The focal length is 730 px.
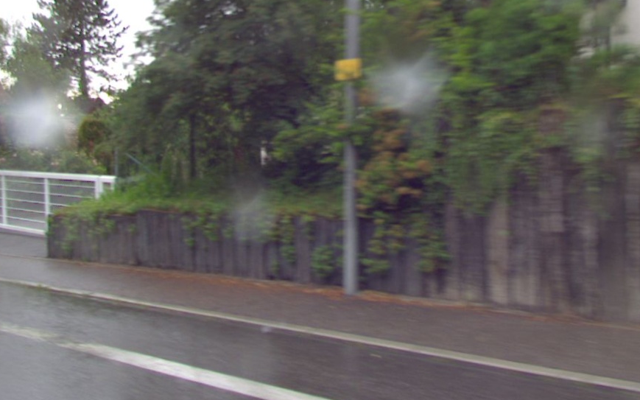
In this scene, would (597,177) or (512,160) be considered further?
(512,160)

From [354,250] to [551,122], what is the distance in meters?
2.51

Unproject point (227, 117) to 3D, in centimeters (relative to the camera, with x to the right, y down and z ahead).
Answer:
(-120, -107, 967)

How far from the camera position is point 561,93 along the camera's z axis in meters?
6.80

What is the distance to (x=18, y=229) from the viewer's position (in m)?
16.3

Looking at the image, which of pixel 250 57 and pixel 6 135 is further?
pixel 6 135

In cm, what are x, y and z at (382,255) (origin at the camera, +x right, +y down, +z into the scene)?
(67, 57, 787)

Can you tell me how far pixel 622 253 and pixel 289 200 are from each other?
188 inches

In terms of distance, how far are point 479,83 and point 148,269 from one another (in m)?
5.94

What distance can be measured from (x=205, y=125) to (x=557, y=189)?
4.97m

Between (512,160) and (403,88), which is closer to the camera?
(512,160)

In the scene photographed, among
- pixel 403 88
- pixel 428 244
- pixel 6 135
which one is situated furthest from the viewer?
pixel 6 135

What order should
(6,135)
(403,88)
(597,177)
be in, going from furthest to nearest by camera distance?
(6,135) → (403,88) → (597,177)

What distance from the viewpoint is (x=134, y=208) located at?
11462 mm

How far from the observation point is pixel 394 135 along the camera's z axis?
7573mm

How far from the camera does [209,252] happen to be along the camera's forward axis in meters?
9.85

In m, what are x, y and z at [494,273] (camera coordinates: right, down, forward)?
(1.68, 0.68, 7.07)

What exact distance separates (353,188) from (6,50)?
2901cm

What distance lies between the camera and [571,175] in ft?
21.2

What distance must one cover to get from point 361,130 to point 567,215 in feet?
7.49

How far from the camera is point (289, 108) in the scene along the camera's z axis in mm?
9929

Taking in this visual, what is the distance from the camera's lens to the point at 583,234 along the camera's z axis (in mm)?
6526

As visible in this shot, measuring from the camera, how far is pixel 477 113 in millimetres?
7146
